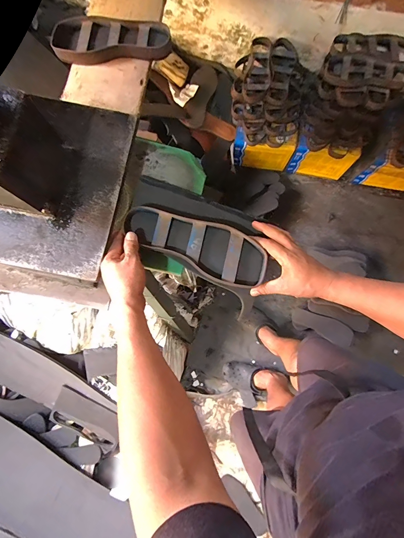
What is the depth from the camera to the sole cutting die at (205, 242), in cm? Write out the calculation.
Edges: (129, 211), (264, 278)
Real size across the line of sight ≈ 26.5 cm
Apparent size = sqrt((264 - 129)^2 + (278 - 211)^2) = 151 px
Focal length ≈ 280 px
Depth = focal length * real size / apparent size = 280 * 26.5 / 151 = 49.1 cm
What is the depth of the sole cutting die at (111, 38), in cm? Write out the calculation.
Edges: (50, 40), (171, 40)
Real size across the line of sight ≈ 26.6 cm
Apparent size = 171 - 50 = 121 px
Depth = focal length * real size / apparent size = 280 * 26.6 / 121 = 61.6 cm
